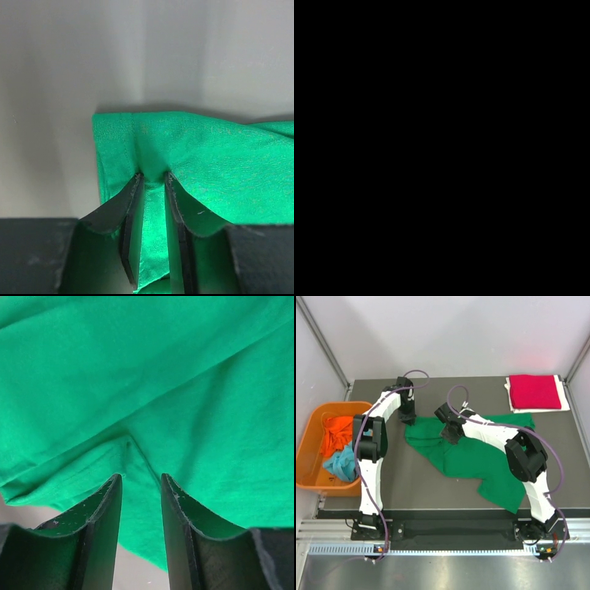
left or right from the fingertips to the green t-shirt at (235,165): Right.
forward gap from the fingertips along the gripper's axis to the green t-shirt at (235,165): 0.8 cm.
